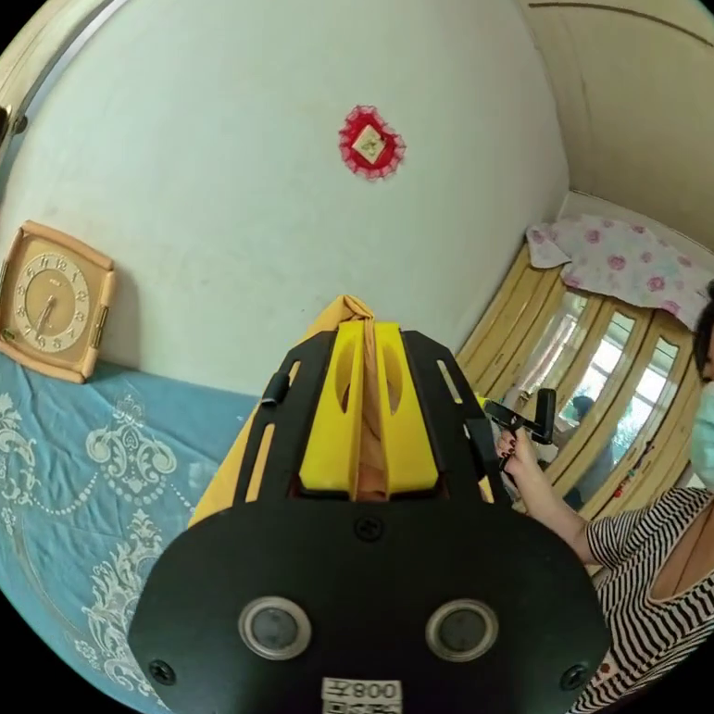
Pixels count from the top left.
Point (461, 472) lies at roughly 2.5 inches from the camera.
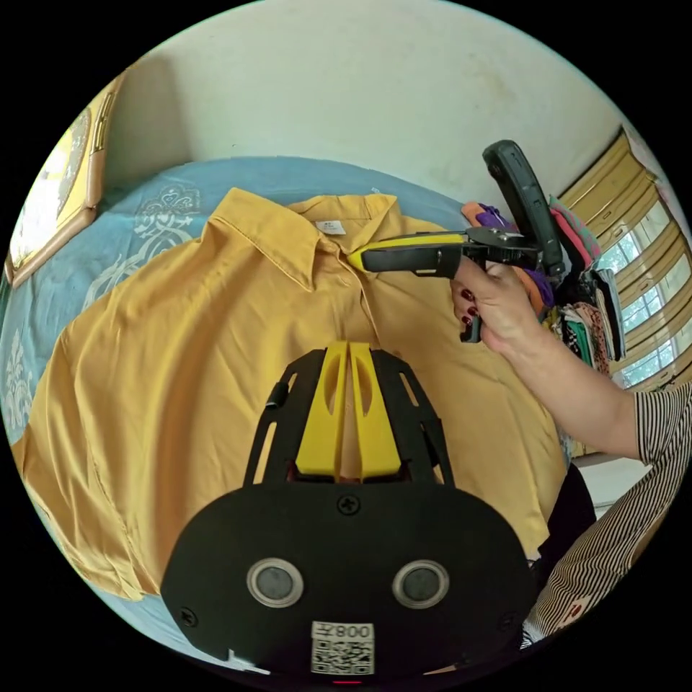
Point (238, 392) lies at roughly 5.8 inches from the camera.
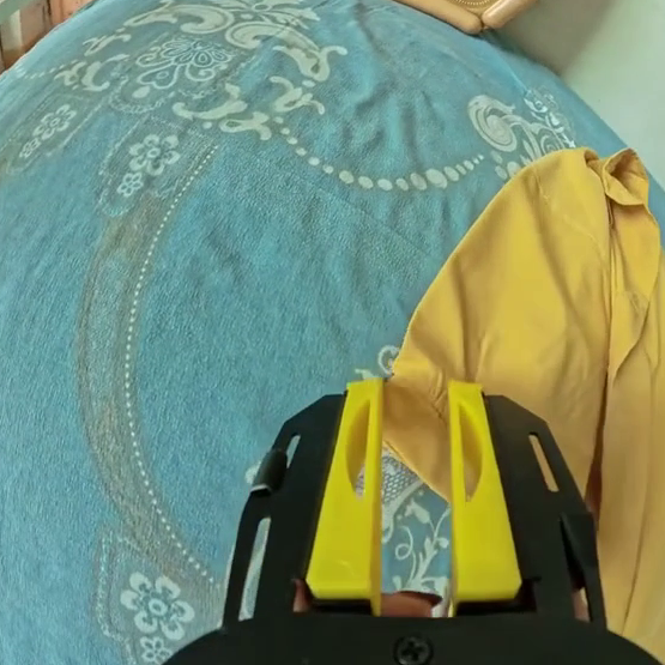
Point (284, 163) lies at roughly 9.0 inches from the camera.
